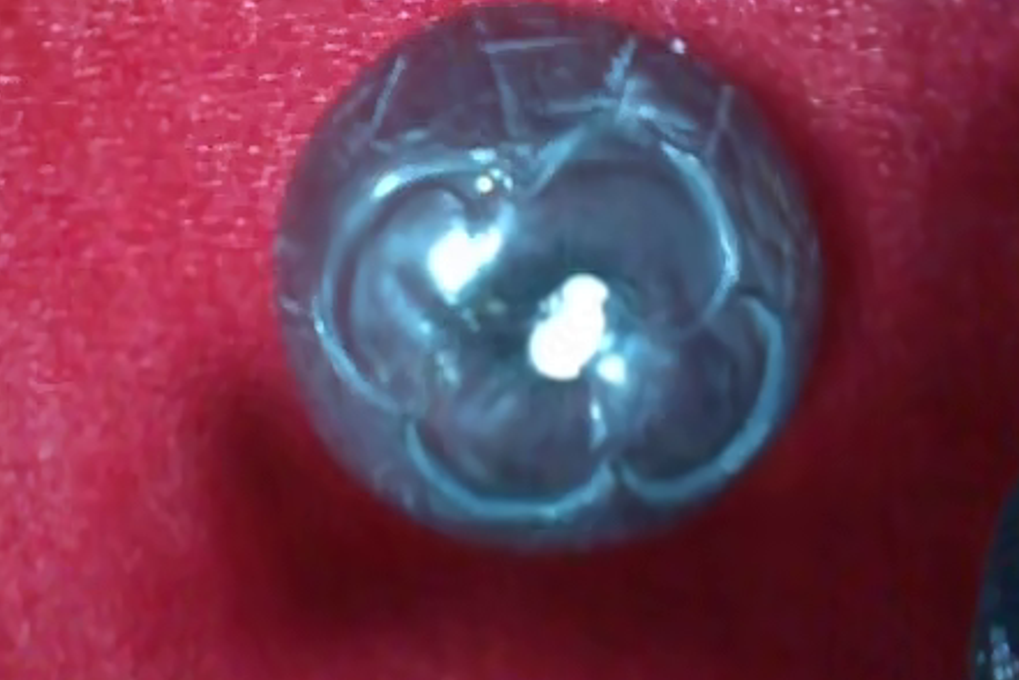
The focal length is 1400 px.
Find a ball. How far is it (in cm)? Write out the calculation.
Location: (546, 274)
Opposite edges: (282, 215), (807, 346)
Apparent size = √((807 − 282)² + (346 − 215)²) = 541 px
Physical size ≈ 5.6 cm
Distance from the camera = focal length × physical size / apparent size = 1400 × 5.6 / 541 = 14.5 cm
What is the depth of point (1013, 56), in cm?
18.4
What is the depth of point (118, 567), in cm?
19.8
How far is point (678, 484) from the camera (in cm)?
14.3
